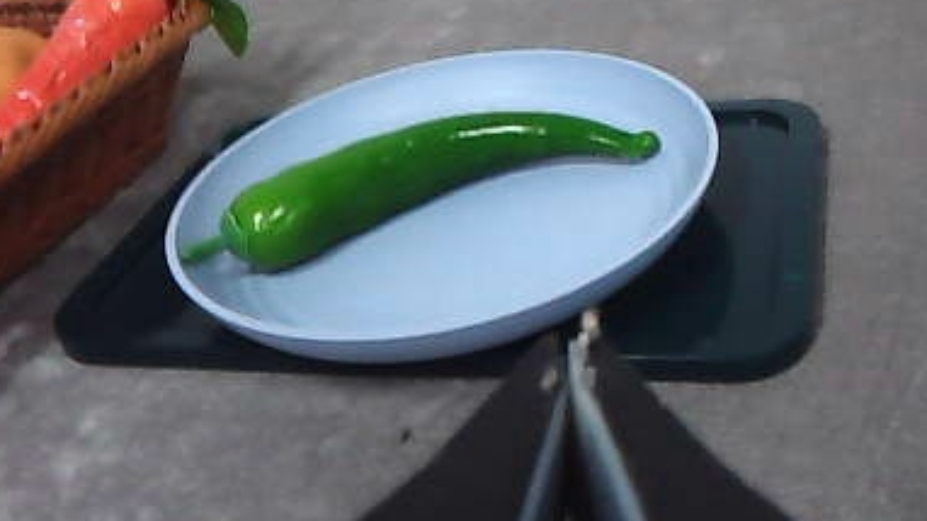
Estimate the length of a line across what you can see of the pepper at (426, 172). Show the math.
Physical size: about 15.5 cm
Edge pixels: (190, 246), (591, 121)
Size in pixels = sqrt((591 - 190)^2 + (246 - 121)^2) = 420 px
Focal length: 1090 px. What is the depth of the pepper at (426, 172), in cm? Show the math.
Depth = focal length * physical size / size in pixels = 1090 * 15.5 / 420 = 40.2 cm
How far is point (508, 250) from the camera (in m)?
0.389
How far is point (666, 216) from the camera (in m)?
0.383
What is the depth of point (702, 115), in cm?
40.1
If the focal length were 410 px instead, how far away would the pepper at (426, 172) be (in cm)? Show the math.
Depth = focal length * physical size / size in pixels = 410 * 15.5 / 420 = 15.1 cm
